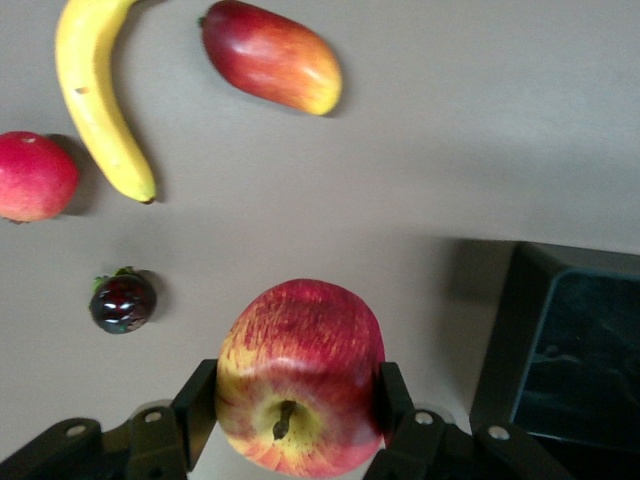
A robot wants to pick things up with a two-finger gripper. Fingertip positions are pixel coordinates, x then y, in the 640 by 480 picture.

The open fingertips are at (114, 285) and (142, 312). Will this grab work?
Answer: No

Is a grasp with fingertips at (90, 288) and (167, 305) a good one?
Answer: Yes

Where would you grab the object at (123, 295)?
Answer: [[101, 270], [155, 326]]

